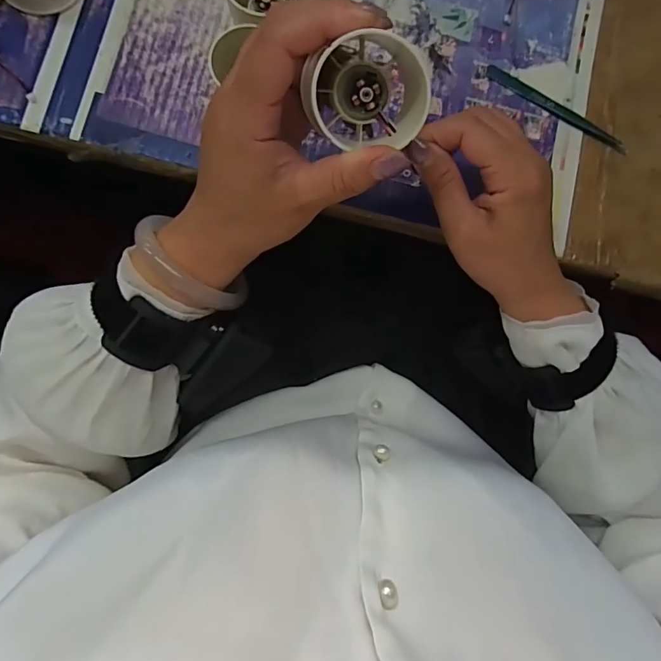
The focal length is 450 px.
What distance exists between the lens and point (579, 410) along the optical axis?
27.0 cm

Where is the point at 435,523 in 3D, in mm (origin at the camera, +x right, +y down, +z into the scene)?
(53, 90, 225)

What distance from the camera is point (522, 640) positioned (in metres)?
0.18

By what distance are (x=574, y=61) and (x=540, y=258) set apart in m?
0.21

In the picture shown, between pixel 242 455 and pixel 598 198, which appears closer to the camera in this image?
pixel 242 455

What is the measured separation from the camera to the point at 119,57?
0.32 meters

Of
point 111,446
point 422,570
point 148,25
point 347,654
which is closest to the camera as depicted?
point 347,654

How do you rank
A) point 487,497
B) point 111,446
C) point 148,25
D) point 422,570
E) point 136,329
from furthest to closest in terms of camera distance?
1. point 148,25
2. point 111,446
3. point 136,329
4. point 487,497
5. point 422,570

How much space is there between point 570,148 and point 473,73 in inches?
3.82

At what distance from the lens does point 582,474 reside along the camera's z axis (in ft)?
0.93

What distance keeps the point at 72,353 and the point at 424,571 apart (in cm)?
20.8

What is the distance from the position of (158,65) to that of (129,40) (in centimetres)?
2.7

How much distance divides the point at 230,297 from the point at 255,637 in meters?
0.15

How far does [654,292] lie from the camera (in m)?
0.32

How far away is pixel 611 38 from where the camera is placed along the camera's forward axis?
1.008ft

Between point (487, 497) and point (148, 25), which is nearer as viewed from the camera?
point (487, 497)

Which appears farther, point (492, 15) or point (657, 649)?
point (492, 15)

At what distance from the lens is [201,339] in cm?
28.1

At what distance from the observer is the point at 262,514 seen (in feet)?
0.73

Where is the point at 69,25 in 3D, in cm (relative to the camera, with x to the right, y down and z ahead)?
(-18.2, -21.9, 31.7)

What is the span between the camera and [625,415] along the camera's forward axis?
263 millimetres

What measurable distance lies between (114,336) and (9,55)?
0.23 meters

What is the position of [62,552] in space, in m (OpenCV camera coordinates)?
(-0.097, 0.080, 0.199)
